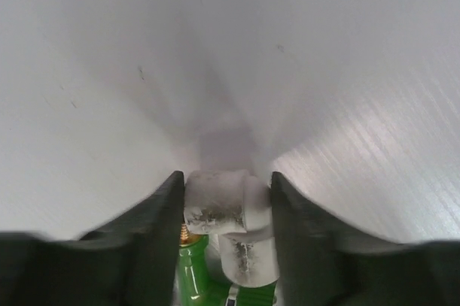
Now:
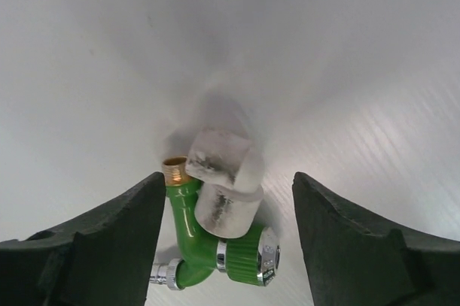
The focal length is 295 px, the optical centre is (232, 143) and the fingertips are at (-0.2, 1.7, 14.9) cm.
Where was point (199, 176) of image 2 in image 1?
[205, 231]
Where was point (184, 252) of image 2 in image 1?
out of view
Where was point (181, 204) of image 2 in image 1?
[188, 263]
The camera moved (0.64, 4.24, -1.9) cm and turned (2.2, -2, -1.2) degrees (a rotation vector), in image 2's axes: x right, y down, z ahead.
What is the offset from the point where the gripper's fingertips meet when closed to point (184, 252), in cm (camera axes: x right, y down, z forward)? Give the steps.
In image 1: out of view, so can't triangulate
Depth by eye: about 20.5 cm
Right of the camera = (x - centre x) * depth / focal length = (184 - 232) * 20.5 / 295 = -3.3 cm
Down from the camera = (y - centre y) * depth / focal length = (252 - 143) * 20.5 / 295 = 7.6 cm
Offset = (right, down, depth) - fingertips = (-3.3, 7.6, 20.5) - (-0.2, 1.7, 14.9) = (-3.1, 5.9, 5.6) cm
Is that point where the fingertips would close? no
